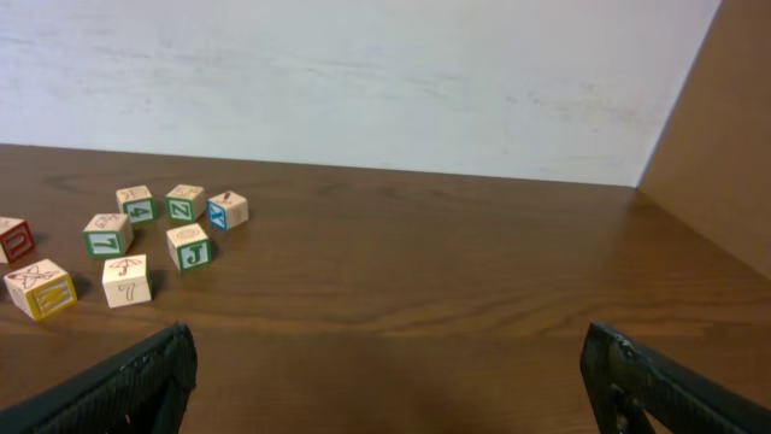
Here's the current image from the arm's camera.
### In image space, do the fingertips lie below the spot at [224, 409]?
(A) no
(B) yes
A

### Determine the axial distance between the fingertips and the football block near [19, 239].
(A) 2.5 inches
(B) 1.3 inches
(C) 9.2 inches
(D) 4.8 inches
C

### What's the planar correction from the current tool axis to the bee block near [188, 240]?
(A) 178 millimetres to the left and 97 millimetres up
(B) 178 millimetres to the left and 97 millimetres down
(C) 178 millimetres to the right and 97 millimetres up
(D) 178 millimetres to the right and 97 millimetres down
B

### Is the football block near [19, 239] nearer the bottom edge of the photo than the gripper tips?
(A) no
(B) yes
A

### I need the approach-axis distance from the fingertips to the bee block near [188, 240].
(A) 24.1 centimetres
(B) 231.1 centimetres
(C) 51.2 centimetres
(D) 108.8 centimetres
A

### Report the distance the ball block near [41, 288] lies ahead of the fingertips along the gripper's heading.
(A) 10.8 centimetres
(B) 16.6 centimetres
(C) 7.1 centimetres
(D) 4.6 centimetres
B

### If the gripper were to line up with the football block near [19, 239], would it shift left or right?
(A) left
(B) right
A

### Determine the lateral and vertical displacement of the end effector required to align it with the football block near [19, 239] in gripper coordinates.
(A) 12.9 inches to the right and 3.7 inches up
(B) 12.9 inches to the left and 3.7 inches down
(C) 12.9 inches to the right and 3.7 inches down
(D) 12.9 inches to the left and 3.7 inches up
B

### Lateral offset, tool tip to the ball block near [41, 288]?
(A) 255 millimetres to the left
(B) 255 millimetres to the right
A

